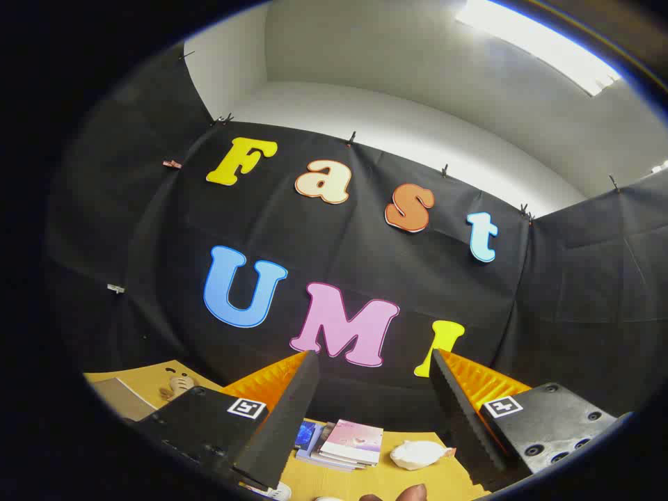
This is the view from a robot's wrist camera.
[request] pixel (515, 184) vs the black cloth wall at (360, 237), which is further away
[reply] pixel (515, 184)
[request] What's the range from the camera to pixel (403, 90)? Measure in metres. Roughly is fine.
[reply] 1.55 metres
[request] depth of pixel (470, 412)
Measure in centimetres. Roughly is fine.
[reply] 6 centimetres
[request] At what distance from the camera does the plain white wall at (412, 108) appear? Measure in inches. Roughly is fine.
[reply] 60 inches
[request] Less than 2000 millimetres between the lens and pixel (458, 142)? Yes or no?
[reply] yes
